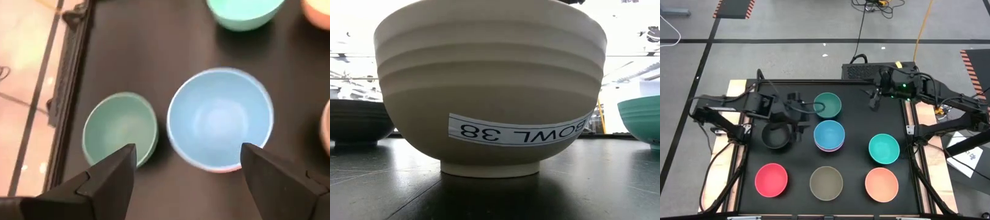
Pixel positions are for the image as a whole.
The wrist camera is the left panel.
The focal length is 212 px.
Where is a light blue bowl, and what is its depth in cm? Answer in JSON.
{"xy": [220, 119], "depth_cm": 37.0}
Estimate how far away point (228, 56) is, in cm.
44.2
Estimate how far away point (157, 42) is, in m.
0.50
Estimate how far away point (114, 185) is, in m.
0.07
